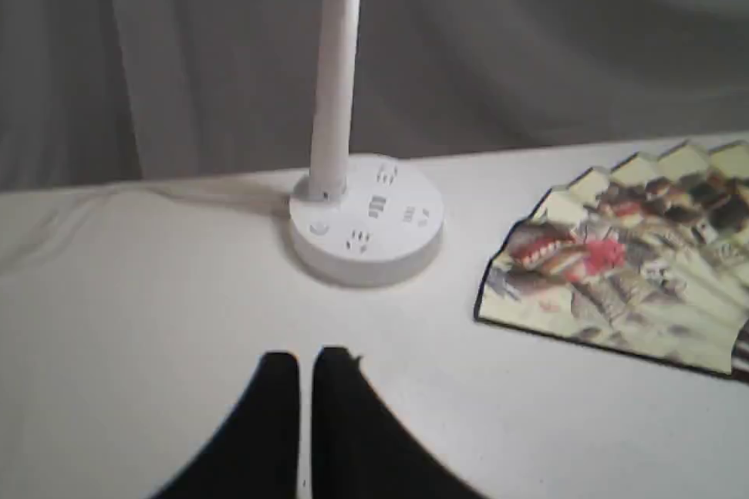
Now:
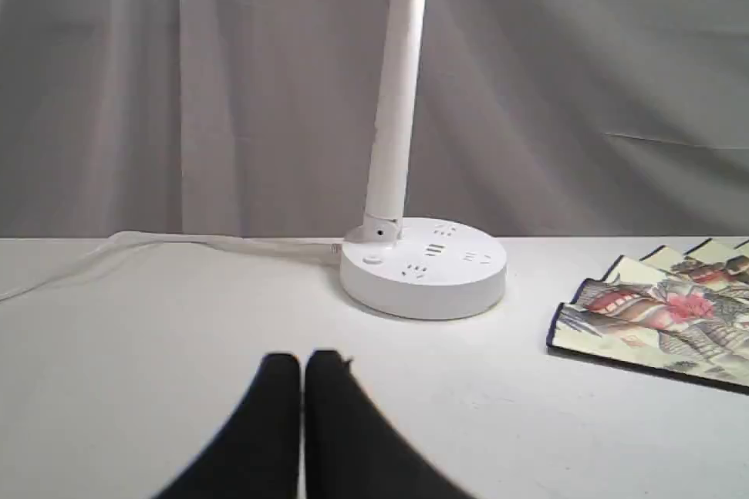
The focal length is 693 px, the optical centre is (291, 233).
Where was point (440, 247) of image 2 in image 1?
[382, 200]
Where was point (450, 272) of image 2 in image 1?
[390, 242]
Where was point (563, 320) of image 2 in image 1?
[490, 284]
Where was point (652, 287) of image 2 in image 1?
[575, 227]
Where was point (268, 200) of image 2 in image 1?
[213, 38]
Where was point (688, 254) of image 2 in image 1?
[613, 175]
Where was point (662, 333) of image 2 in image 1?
[575, 291]
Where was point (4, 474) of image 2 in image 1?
out of view
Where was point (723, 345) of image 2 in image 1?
[627, 302]
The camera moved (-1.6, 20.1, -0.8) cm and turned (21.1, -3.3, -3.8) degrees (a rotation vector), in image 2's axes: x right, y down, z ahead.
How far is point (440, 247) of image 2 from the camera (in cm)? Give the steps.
In image 1: (382, 200)
Lens distortion: small
Corrected for the turn = (382, 200) rotated by (-21.1, 3.3, 3.8) degrees = (423, 472)
Shift in y = 472 - 247 = 225 px
Pixels from centre = 472 - 233 = 239 px
Depth = (focal length × move down - pixels from centre × move ahead) / shift = (693 × 20.1 - 239 × (-0.8)) / 225 = (13929.3 - (-191.2)) / 225 = 14120.5 / 225 = 62.8 cm
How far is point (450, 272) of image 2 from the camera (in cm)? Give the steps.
In image 1: (390, 242)
Lens distortion: small
Corrected for the turn = (390, 242) rotated by (-21.1, 3.3, 3.8) degrees = (431, 521)
Shift in y = 521 - 272 = 249 px
Pixels from centre = 521 - 233 = 288 px
Depth = (focal length × move down - pixels from centre × move ahead) / shift = (693 × 20.1 - 288 × (-0.8)) / 249 = (13929.3 - (-230.4)) / 249 = 14159.7 / 249 = 56.9 cm
